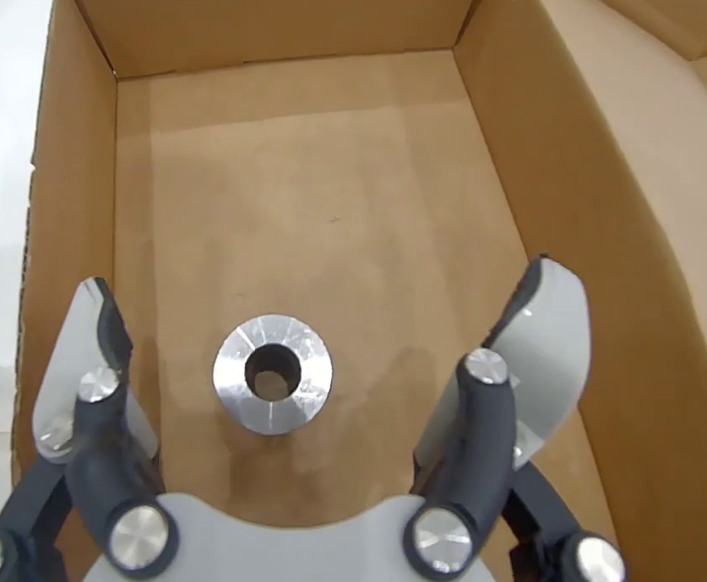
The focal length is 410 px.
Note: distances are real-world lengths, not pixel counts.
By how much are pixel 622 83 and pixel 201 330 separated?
21.7 cm

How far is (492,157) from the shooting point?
0.715 ft

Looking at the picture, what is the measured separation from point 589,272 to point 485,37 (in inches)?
5.27

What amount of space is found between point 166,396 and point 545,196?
0.619ft

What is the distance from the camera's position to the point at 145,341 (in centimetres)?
17.1

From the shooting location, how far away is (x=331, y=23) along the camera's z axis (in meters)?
0.203

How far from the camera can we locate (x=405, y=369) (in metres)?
0.182

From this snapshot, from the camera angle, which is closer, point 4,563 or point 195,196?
point 4,563

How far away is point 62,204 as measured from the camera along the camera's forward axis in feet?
0.449

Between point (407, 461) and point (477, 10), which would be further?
point (477, 10)

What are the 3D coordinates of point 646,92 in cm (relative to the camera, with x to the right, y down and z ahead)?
(13.9, -9.4, 19.1)

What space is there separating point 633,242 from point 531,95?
0.268 ft

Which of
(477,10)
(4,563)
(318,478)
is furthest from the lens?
(477,10)

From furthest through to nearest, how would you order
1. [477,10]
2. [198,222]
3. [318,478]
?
[477,10], [198,222], [318,478]

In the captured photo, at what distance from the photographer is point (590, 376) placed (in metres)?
0.178

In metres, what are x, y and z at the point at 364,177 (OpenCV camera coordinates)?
(0.005, -0.058, 0.206)

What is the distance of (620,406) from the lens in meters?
0.166

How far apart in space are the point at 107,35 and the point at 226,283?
14.1 cm

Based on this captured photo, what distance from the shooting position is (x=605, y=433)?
175 mm

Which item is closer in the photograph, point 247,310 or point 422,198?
point 247,310

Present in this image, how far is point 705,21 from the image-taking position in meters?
0.249

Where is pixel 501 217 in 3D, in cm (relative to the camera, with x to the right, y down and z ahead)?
(7.4, -3.7, 20.9)

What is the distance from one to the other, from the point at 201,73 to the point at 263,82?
3.6 centimetres
